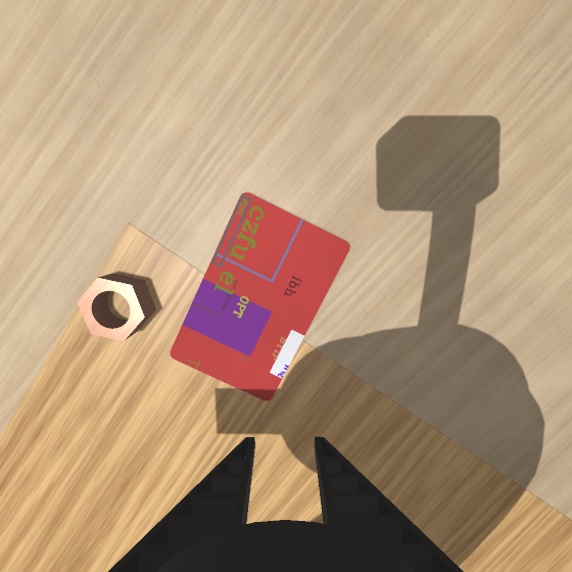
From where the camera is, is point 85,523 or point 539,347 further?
point 85,523

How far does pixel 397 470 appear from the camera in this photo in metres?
0.180

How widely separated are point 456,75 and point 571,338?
130mm

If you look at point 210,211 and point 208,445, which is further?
point 208,445

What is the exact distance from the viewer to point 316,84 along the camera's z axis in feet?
0.486

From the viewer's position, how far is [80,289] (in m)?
0.166

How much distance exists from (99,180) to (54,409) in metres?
0.115

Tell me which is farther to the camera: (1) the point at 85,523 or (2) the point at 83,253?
(1) the point at 85,523

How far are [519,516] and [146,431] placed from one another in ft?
0.642

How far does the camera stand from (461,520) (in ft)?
0.604

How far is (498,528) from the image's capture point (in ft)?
0.605

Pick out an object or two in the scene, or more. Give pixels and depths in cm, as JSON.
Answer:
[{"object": "card", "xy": [258, 296], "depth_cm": 16.4}, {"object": "nut", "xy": [102, 313], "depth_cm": 16.1}]

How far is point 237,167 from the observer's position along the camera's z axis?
0.508 ft

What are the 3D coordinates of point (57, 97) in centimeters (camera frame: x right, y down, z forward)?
(-9.7, -8.0, 15.1)

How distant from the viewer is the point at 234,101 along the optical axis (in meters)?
0.150

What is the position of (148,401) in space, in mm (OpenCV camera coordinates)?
(-68, 57, 175)

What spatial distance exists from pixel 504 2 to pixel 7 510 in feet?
1.093

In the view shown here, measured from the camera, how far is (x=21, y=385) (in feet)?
0.577
